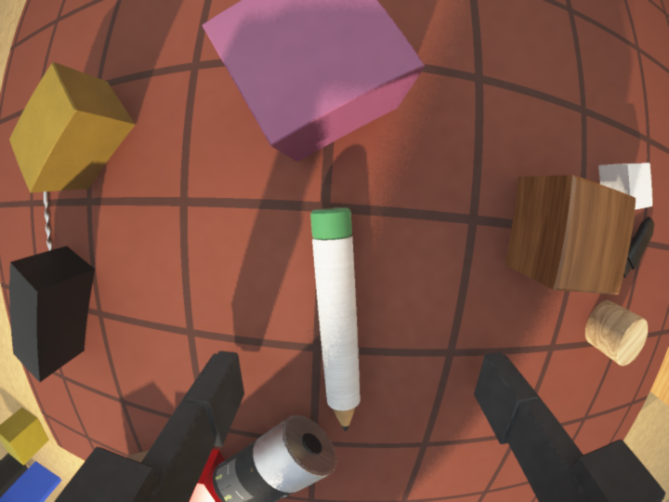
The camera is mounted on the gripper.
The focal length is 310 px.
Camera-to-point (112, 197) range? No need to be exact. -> 12 centimetres.
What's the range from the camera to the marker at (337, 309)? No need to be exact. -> 11 centimetres.
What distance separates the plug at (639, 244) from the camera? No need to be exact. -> 11 centimetres.
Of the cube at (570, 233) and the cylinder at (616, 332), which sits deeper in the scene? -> The cylinder.
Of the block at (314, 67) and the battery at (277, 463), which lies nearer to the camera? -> The block.
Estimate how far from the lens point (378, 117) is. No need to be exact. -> 11 centimetres.
